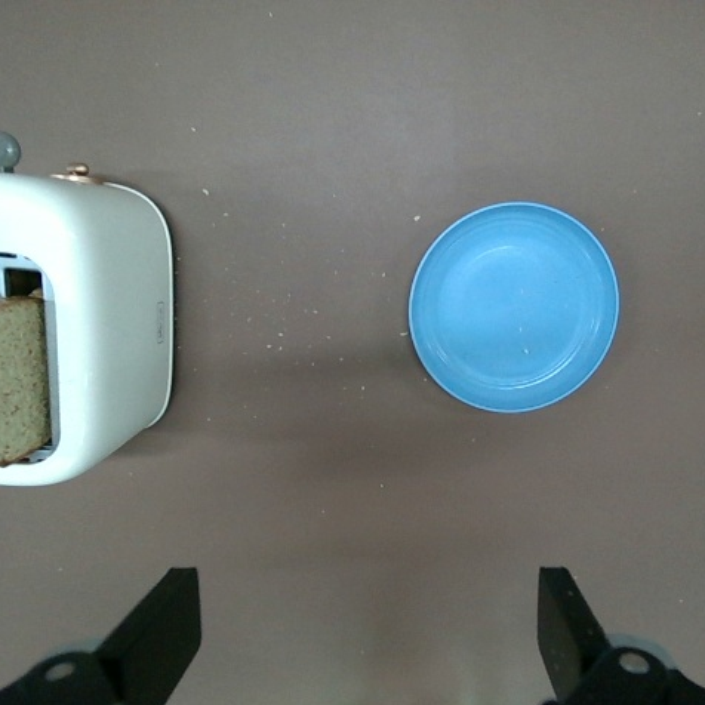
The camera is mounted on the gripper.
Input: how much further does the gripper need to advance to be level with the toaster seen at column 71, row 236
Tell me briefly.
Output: I'd say 231 millimetres.
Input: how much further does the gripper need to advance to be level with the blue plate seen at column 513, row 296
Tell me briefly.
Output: I'd say 399 millimetres.
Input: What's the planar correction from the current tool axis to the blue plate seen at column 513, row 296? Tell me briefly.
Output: Move 111 millimetres to the right and 90 millimetres up.
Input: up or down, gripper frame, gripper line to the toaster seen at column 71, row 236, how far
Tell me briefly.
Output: Shift 127 millimetres up to line up.
